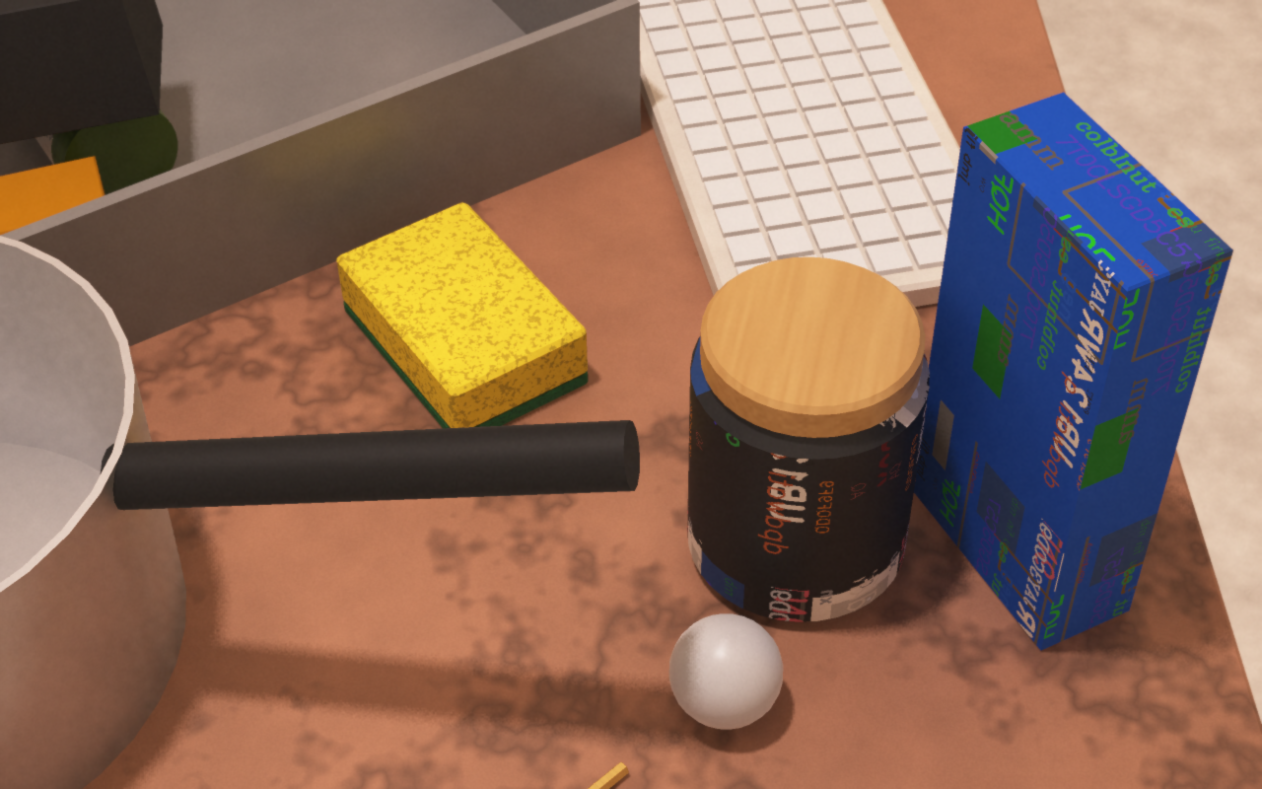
Could you figure out which of the sponge at pixel [463, 321] and the jar at pixel [805, 437] is farther away?
Answer:
The sponge.
Looking at this photo, what's the depth of the box at pixel [1061, 362], in cm? Round it. Say it as you would aloud.
Answer:
Sixty-two centimetres.
Say whether pixel [873, 391] is located less than 40 centimetres from the camera that shot this.
Answer:
No.
In this picture, how far from the camera is the ball at pixel [726, 671], in cm? Round it. Say it as you would aloud.
Answer:
Sixty-six centimetres.
